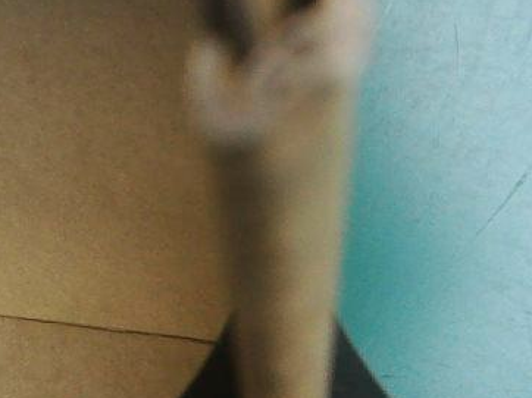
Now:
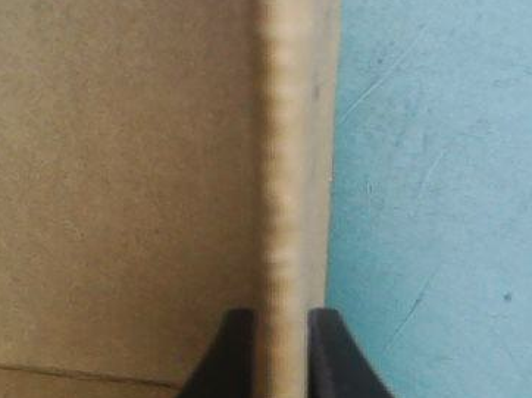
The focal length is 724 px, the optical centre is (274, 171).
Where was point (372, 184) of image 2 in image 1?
[465, 37]
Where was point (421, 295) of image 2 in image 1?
[523, 177]
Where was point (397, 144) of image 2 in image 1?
out of view
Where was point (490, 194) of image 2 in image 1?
out of view
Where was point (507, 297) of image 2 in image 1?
out of view
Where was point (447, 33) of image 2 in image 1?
out of view
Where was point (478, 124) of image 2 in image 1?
out of view
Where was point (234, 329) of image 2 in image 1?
on the gripper
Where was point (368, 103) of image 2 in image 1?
out of view
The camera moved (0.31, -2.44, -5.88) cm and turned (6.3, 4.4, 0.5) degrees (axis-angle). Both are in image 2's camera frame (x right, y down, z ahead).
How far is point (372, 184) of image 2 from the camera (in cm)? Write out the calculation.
In image 1: (465, 37)
Lens distortion: small
Corrected for the turn = (465, 37) rotated by (-6.3, -4.4, -0.5) degrees = (404, 118)
Shift in y = 118 − 184 = -66 px
Pixels from centre = 118 − 171 = -53 px
Depth = (focal length × move down − pixels from centre × move ahead) ÷ shift = (724 × (-2.44) − (-53) × (-5.88)) ÷ (-66) = (-1766.56 − 311.64) ÷ (-66) = -2078.2 ÷ (-66) = 31.5 cm
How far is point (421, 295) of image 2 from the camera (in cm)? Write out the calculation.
In image 1: (523, 177)
Lens distortion: small
Corrected for the turn = (523, 177) rotated by (-6.3, -4.4, -0.5) degrees = (464, 254)
Shift in x = 464 − 421 = 43 px
Pixels from centre = 464 − 274 = 190 px
Depth = (focal length × move right − pixels from centre × move ahead) ÷ shift = (724 × 0.31 − 190 × (-5.88)) ÷ 43 = (224.44 − (-1117.2)) ÷ 43 = 1341.64 ÷ 43 = 31.2 cm
